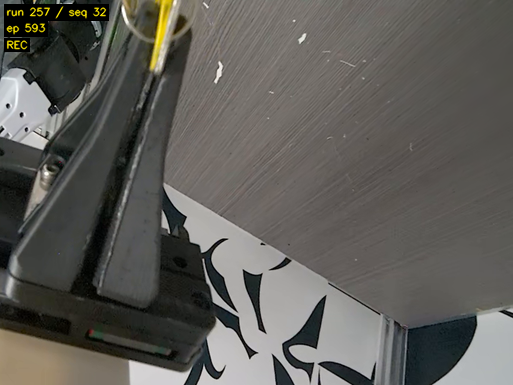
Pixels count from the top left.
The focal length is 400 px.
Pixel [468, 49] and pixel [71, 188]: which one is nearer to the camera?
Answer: Pixel [71, 188]
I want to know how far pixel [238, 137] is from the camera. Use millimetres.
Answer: Approximately 632 mm
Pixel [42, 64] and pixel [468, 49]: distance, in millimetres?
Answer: Approximately 438 mm
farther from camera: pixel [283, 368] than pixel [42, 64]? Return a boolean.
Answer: True
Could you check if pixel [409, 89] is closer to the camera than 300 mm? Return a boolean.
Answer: False
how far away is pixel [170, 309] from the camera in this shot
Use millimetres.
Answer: Approximately 135 mm
